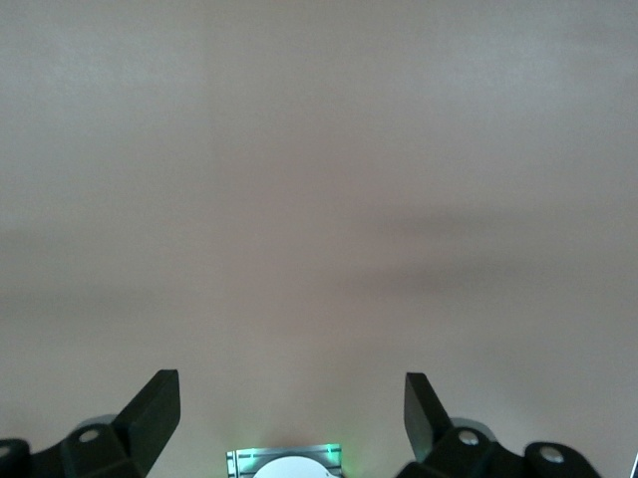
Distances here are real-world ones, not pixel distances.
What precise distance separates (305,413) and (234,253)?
0.980 ft

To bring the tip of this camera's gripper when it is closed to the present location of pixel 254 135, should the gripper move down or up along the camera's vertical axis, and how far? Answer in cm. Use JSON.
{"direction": "up", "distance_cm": 19.7}

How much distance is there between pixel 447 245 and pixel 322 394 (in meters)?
0.31

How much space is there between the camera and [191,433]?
2.068 ft

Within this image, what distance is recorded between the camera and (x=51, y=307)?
55.1cm

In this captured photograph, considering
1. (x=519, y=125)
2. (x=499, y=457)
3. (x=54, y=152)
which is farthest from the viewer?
(x=519, y=125)

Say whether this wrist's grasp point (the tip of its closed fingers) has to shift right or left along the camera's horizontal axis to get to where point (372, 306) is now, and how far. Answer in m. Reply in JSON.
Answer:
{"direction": "right", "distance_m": 0.088}

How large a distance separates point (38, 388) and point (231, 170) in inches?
17.88

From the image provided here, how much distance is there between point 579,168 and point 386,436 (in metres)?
0.53

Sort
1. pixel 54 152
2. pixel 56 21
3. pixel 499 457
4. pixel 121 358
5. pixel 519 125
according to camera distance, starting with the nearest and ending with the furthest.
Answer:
1. pixel 499 457
2. pixel 56 21
3. pixel 54 152
4. pixel 519 125
5. pixel 121 358

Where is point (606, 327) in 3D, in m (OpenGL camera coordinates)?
(0.472, -0.144, -0.633)

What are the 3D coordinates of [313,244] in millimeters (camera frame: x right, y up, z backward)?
(-12, -6, -555)

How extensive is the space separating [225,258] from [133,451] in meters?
0.45

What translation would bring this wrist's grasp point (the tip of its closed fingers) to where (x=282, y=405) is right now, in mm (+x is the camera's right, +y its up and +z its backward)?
(-53, -211, -465)

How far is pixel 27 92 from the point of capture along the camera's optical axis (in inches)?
18.53

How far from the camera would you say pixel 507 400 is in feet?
2.17

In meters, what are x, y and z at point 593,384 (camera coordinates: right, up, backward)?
(0.474, -0.252, -0.665)

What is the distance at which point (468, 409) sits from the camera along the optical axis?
66.0 cm

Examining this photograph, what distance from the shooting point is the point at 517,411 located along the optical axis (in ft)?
2.19

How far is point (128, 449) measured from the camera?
112mm

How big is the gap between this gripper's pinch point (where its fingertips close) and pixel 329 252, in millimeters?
399

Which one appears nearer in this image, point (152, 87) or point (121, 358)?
point (152, 87)

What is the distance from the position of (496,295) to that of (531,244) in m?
0.09

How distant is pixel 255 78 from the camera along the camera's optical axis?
487 millimetres

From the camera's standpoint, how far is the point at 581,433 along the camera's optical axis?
0.69 m

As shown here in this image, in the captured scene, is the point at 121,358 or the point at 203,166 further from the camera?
the point at 121,358
